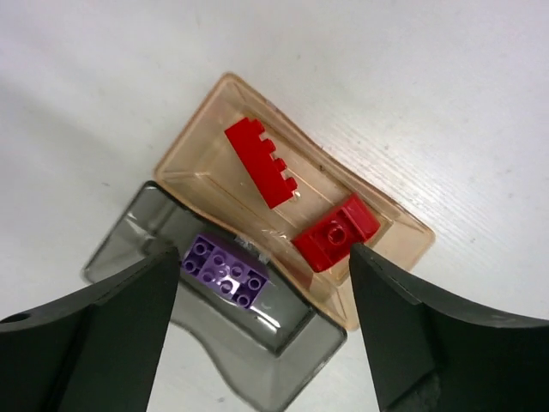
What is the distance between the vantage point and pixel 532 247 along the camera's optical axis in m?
0.26

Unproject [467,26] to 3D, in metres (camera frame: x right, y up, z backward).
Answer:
(0.139, 0.132, -0.243)

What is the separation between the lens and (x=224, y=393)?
288mm

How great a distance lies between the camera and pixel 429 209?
0.855ft

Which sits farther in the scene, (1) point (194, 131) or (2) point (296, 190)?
(2) point (296, 190)

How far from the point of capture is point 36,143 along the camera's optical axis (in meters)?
0.27

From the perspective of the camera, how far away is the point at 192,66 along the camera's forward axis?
25.6cm

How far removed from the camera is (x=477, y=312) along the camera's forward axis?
7.5 centimetres

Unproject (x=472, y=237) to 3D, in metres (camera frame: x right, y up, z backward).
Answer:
(0.152, -0.022, -0.262)

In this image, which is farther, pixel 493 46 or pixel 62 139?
pixel 62 139

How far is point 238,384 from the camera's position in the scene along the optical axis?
8.85 inches

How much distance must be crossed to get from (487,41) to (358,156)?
0.406ft

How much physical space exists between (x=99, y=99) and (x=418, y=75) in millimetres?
244

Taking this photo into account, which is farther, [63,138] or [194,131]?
[63,138]

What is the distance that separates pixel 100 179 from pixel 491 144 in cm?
30.4

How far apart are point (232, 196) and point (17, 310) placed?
0.21 m

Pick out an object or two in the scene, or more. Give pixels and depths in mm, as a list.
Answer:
- loose purple brick [225, 271]: 251 mm

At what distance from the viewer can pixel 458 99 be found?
0.25m
